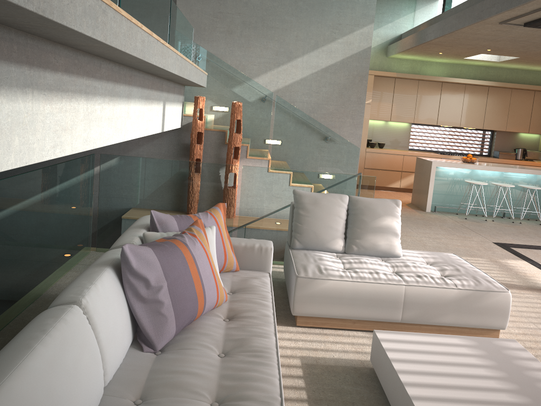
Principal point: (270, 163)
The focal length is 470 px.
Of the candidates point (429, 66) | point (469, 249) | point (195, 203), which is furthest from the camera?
point (429, 66)

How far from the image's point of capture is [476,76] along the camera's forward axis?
1067 centimetres

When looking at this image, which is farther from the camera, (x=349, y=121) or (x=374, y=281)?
(x=349, y=121)

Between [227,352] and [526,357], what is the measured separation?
177cm

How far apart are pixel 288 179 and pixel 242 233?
71cm

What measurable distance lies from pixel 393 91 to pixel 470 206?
3.11 m

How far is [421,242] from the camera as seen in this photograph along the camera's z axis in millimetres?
6086

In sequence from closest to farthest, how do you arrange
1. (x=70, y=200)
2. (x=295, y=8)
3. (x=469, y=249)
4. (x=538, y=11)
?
(x=70, y=200)
(x=538, y=11)
(x=469, y=249)
(x=295, y=8)

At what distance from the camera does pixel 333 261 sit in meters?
3.69

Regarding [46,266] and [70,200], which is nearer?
[46,266]

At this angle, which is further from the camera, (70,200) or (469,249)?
(469,249)

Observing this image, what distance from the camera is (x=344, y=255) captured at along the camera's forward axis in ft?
12.9

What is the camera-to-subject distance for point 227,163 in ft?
21.1

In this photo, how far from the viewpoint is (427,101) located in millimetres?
10307

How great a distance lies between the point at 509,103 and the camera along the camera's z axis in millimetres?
10371

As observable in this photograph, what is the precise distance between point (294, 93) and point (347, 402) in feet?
19.5

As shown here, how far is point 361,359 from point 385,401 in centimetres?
43

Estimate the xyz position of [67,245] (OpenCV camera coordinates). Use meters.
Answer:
(-1.73, 0.70, 3.98)

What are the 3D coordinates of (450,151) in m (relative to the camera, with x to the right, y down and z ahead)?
(4.24, -0.28, 10.97)

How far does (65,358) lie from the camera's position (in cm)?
151

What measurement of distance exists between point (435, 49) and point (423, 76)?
122cm

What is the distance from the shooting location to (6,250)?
2.97 metres

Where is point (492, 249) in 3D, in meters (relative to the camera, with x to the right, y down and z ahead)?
(2.88, 1.11, 6.05)
